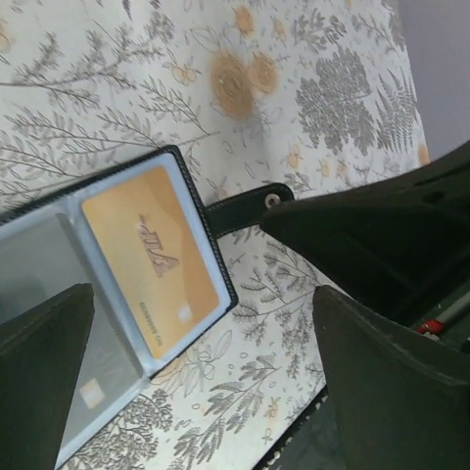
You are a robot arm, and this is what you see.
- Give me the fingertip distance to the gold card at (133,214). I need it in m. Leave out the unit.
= 0.071
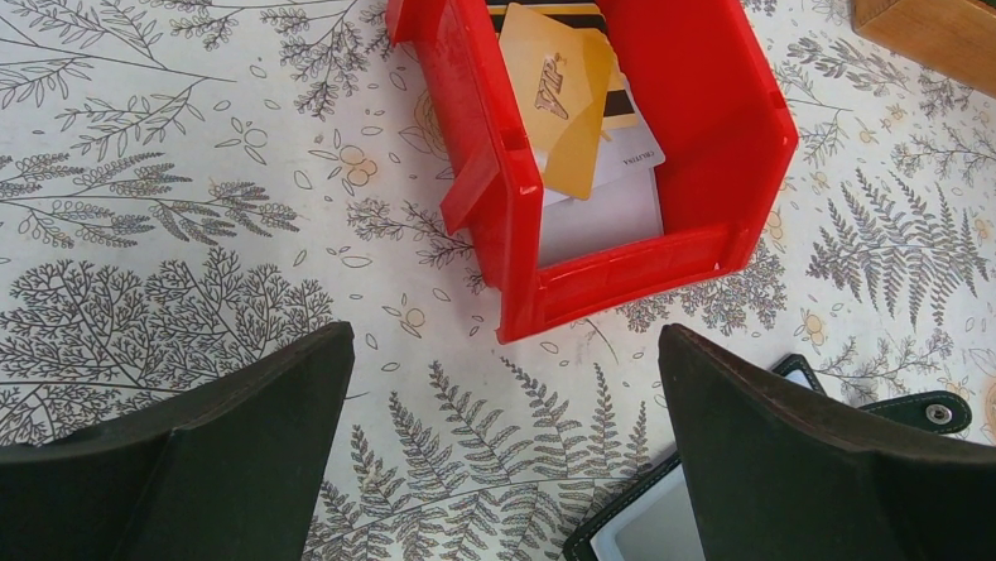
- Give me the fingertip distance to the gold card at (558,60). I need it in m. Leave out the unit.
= 0.149
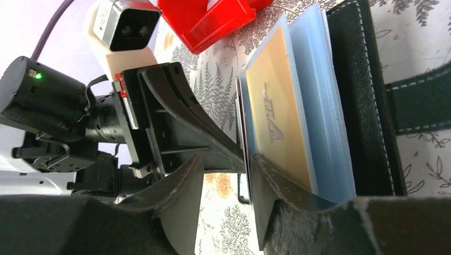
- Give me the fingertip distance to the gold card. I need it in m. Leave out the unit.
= 0.037
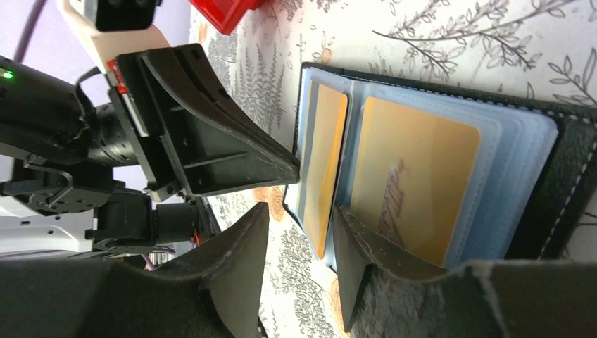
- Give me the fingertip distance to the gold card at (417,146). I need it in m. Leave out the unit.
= 0.067
